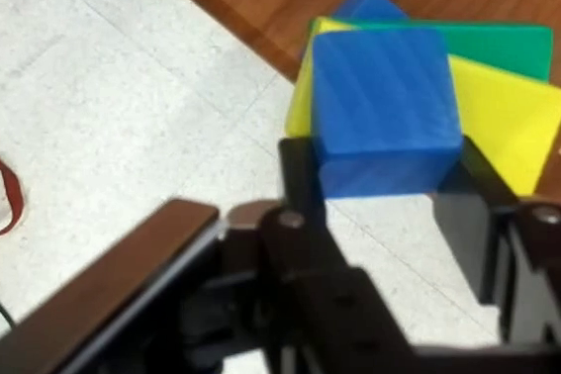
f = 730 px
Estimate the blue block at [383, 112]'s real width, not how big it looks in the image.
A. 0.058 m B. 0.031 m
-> B. 0.031 m
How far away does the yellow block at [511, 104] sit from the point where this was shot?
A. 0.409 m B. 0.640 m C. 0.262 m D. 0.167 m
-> D. 0.167 m
